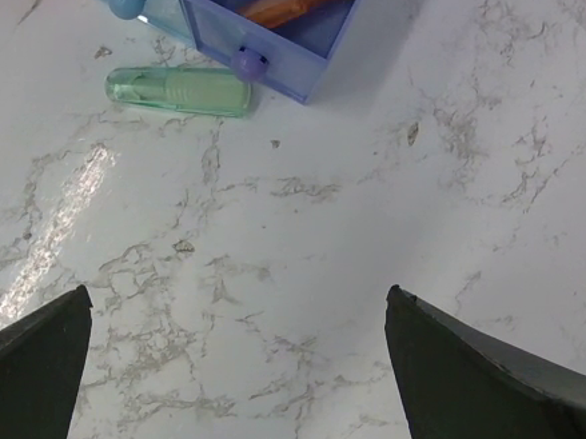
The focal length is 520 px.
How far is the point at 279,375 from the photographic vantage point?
30.8 centimetres

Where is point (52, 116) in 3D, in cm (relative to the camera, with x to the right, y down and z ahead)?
(-14.6, -6.3, 30.5)

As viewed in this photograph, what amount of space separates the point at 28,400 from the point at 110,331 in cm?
21.2

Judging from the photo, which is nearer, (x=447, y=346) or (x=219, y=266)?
(x=447, y=346)

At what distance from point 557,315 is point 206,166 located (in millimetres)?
224

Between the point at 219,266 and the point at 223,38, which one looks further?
the point at 219,266

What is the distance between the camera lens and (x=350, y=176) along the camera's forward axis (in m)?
0.313

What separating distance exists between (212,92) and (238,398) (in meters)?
0.179

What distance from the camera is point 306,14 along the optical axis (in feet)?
1.020

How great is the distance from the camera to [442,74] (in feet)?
1.043

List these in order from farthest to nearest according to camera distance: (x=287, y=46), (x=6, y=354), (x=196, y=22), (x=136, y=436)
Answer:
(x=136, y=436) → (x=196, y=22) → (x=287, y=46) → (x=6, y=354)

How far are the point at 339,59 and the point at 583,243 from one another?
7.04 inches

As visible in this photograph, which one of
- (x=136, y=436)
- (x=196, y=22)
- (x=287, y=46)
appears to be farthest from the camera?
(x=136, y=436)

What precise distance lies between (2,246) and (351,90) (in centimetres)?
23.1

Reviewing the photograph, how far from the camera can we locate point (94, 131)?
0.306 meters

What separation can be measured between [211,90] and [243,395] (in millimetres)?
180

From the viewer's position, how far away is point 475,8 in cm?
32.0

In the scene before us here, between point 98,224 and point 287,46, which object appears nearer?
point 287,46

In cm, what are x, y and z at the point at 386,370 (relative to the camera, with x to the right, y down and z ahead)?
(5.4, 8.9, 31.1)

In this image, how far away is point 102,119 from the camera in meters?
0.307

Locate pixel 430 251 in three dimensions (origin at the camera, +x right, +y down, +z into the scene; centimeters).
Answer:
(8.0, 1.9, 31.4)

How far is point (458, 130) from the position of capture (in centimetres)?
31.7

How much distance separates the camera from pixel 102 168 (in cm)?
30.6
